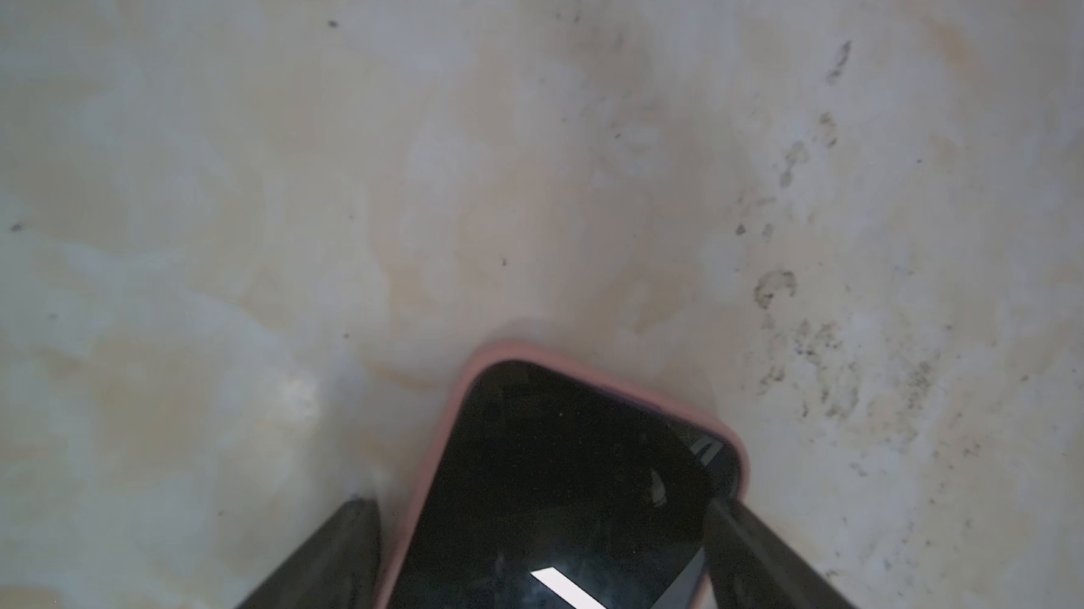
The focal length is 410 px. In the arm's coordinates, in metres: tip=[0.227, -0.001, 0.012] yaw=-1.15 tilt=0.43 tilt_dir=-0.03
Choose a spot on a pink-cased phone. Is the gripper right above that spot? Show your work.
Pink-cased phone: pixel (506, 351)
Where the gripper would land: (528, 506)
Offset right in the picture ~ -0.005 m
Offset up in the picture ~ 0.035 m
Picture right, in the arm's axes = (cos(yaw), sin(yaw)) = (cos(-1.15), sin(-1.15)) = (0.408, -0.913)
Picture up, in the arm's axes = (-sin(yaw), cos(yaw)) = (0.913, 0.408)
Move = offset right * picture right + offset up * picture up = -0.005 * (0.408, -0.913) + 0.035 * (0.913, 0.408) = (0.030, 0.019) m
Goal = tip + move = (0.227, -0.001) + (0.030, 0.019) = (0.257, 0.018) m
Distance to move = sqrt(0.030**2 + 0.019**2) = 0.036 m
Lined up (within 0.02 m)? 0.036 >= 0.02, so no
